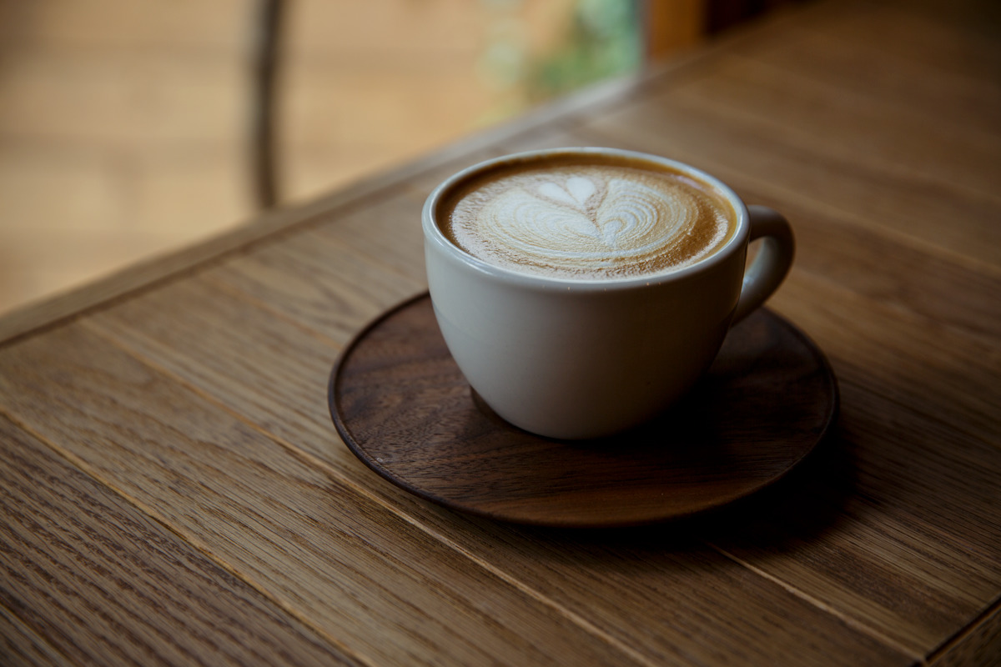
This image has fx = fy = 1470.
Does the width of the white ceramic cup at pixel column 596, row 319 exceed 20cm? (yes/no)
No.
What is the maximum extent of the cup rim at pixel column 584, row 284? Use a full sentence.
Tip to tip, the cup rim at pixel column 584, row 284 measures about 9.6cm.
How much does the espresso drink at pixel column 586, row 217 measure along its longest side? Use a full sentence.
The true length of the espresso drink at pixel column 586, row 217, not its pixel size, is 9.2cm.
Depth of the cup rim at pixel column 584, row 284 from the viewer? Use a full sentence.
The picture puts the cup rim at pixel column 584, row 284 at a depth of 40.8cm.
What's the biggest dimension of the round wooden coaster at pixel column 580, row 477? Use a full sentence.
The physical length of the round wooden coaster at pixel column 580, row 477 comes to roughly 14.7cm.
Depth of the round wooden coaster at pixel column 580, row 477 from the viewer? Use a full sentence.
In camera coordinates, the round wooden coaster at pixel column 580, row 477 has a depth of 43.0cm.
